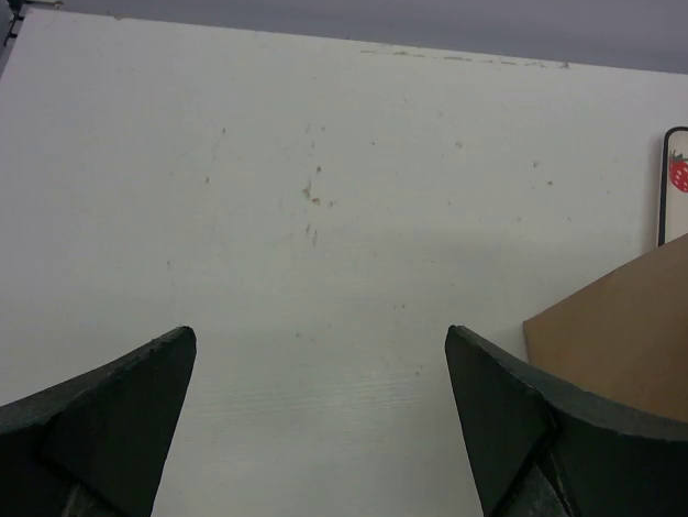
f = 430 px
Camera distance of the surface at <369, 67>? ~20.0 in.
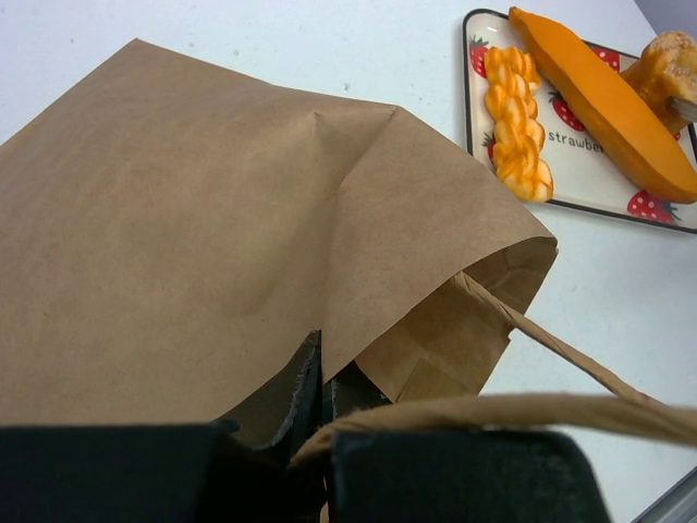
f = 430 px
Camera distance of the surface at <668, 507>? ~16.1 in.
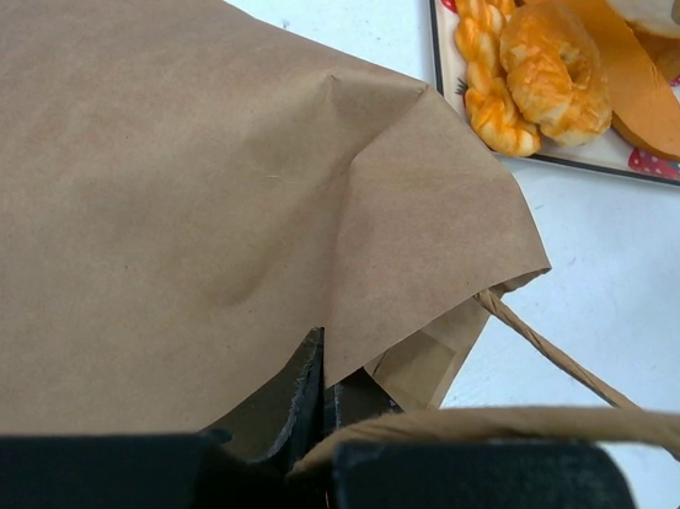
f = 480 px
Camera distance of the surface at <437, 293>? ~4.4 in.
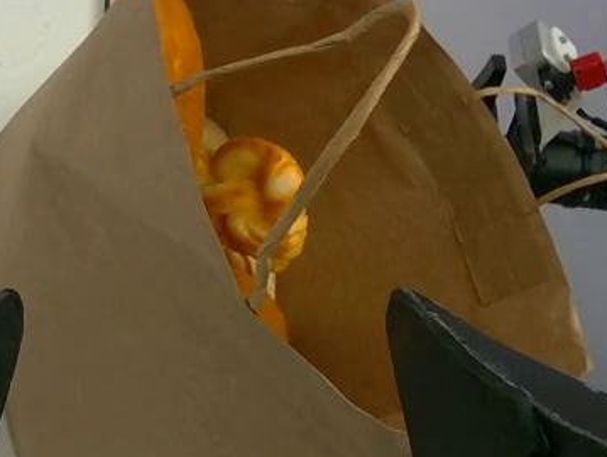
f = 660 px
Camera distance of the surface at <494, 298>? ~14.6 in.
